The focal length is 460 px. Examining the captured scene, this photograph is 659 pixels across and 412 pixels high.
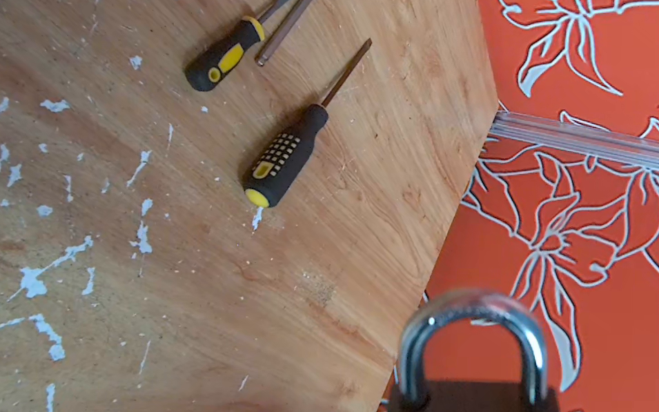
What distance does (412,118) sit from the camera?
0.561 m

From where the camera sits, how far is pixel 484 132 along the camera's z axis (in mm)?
769

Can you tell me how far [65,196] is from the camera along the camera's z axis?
0.967 ft

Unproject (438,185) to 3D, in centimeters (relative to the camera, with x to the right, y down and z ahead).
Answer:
(16.1, -2.8, 66.5)

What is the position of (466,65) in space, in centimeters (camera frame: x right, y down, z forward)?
(19.9, -19.3, 64.7)

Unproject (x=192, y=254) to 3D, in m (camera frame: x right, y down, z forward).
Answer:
(-0.087, 0.030, 0.365)

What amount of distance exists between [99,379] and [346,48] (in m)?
0.291

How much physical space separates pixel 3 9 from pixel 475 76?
57.4 centimetres

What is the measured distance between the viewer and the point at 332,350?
53.8 centimetres

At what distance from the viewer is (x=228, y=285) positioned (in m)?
0.397

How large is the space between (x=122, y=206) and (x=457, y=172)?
0.502m

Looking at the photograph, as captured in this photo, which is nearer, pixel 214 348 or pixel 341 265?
pixel 214 348

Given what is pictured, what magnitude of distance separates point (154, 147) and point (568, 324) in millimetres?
608

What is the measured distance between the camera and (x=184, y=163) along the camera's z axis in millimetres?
341

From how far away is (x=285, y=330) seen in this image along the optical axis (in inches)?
18.29

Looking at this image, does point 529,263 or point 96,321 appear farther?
point 529,263

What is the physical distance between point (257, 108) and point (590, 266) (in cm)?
57.7

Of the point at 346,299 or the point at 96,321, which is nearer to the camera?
the point at 96,321

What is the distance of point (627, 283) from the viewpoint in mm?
635

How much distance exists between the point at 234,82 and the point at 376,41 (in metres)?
0.173

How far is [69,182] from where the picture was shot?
0.293m

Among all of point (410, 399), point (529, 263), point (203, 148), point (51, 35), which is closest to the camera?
point (410, 399)

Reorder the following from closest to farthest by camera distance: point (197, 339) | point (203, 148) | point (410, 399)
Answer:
point (410, 399)
point (203, 148)
point (197, 339)
